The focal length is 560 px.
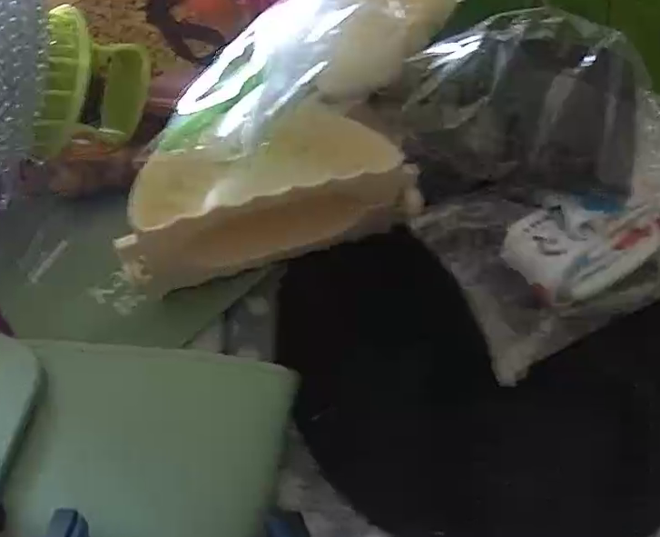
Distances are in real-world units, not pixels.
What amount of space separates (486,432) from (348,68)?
87 millimetres

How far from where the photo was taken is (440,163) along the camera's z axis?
0.485ft

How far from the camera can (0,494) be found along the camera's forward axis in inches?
4.08

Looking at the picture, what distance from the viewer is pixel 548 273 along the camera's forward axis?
0.14 m

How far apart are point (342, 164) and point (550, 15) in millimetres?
74

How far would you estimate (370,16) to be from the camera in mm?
122

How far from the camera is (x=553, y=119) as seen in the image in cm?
13.4

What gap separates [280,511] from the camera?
10.5cm

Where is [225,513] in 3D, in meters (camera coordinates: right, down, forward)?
(-0.019, 0.048, 0.101)

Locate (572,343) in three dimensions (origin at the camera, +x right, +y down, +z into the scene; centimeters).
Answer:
(6.4, 1.6, 13.4)

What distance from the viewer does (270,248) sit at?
142mm

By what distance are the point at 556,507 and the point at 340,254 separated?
0.295 ft

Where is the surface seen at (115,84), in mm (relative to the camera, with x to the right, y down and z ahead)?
(-68, -65, 173)

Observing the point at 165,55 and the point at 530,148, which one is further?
the point at 165,55

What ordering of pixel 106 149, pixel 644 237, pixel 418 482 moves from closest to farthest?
1. pixel 418 482
2. pixel 644 237
3. pixel 106 149

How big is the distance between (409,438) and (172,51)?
15.9 centimetres

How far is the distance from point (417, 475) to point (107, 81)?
153 mm

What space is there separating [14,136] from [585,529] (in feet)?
0.58

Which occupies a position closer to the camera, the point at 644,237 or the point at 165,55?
the point at 644,237

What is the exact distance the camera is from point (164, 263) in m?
0.13

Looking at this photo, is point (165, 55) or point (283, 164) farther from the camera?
point (165, 55)

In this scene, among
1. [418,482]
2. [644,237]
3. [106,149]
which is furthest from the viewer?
[106,149]

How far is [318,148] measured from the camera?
139 mm
